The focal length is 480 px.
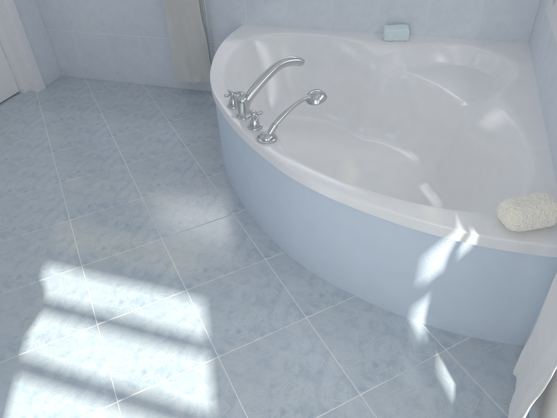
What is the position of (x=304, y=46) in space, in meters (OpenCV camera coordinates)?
(0.15, -0.91, 2.70)

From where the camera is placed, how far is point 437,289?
1.54 m

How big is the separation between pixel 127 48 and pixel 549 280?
2.83 meters

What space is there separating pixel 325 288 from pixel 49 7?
2714 mm

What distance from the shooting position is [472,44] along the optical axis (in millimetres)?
2443

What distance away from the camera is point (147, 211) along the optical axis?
2.21 meters

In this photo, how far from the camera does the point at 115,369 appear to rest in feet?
5.16

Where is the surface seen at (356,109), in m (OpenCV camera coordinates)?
(0.42, -0.54, 2.61)

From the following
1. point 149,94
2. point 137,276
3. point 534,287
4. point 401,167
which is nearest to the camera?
point 534,287

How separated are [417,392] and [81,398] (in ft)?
3.39

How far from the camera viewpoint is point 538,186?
1499mm

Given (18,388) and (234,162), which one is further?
(234,162)

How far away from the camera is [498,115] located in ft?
6.28

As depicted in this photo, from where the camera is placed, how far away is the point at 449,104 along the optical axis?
2.23 metres

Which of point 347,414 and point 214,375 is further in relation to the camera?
point 214,375

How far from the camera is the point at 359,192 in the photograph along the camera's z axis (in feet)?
4.98

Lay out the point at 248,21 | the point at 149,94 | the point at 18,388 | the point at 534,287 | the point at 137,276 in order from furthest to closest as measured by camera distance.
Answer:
the point at 149,94 → the point at 248,21 → the point at 137,276 → the point at 18,388 → the point at 534,287

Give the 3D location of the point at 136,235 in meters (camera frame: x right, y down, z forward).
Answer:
(-0.61, 0.11, 2.09)

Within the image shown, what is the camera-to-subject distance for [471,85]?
2.27 metres

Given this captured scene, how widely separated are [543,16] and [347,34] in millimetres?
944

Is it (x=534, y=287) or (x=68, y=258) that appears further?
(x=68, y=258)

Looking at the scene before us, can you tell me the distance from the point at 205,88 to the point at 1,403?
2223 mm

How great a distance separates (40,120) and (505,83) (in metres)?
2.61
